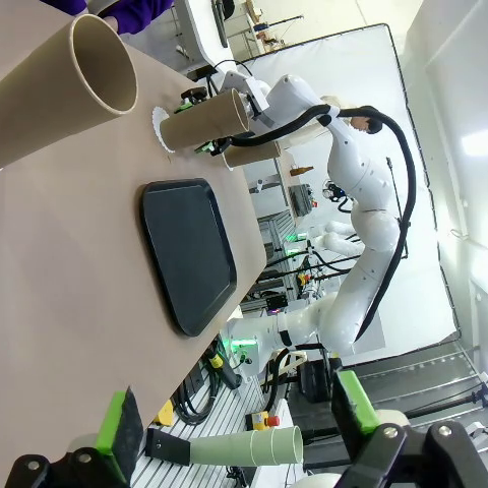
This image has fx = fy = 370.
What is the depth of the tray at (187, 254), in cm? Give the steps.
Physical size ≈ 28.1 cm
Opposite edges: (168, 181), (210, 321)
Size in the image = √((210 - 168)² + (321 - 181)²) = 146 px
Depth = focal length · physical size / size in the image = 370 · 28.1 / 146 = 71.2 cm
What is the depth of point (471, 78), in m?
2.635
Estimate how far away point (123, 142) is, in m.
0.538
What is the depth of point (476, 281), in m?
3.551
